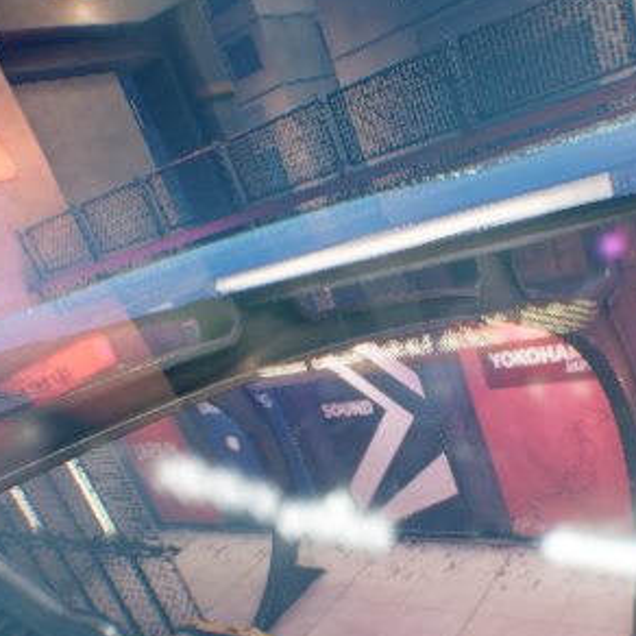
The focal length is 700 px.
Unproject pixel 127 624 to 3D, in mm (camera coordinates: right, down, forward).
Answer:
(-4106, 6759, 15012)

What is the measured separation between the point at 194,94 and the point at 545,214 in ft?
80.5

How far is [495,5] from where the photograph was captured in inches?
1183

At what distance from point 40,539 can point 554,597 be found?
1031 centimetres

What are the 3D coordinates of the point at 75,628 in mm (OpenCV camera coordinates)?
(-4683, 6136, 13536)

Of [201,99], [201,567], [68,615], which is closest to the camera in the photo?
[68,615]

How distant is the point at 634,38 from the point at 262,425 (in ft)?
28.9

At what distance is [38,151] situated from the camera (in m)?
19.8

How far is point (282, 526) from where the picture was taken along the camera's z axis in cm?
1335

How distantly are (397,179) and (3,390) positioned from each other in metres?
6.49

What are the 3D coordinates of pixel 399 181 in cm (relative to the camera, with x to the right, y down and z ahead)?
(135, -202, 1121)

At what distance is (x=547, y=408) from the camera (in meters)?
10.8

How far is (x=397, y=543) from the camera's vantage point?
13919 mm

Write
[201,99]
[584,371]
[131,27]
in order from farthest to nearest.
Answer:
[201,99] > [131,27] > [584,371]

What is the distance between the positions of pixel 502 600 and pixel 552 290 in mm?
5181

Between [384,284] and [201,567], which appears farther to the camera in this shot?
[201,567]

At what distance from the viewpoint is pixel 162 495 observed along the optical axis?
18.8 meters

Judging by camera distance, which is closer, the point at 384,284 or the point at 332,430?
the point at 384,284

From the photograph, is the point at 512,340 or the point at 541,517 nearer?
the point at 512,340

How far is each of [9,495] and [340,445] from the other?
8747 millimetres

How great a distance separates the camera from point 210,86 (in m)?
25.8

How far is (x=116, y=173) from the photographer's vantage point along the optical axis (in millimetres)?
24931

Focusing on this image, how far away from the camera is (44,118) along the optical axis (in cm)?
2346
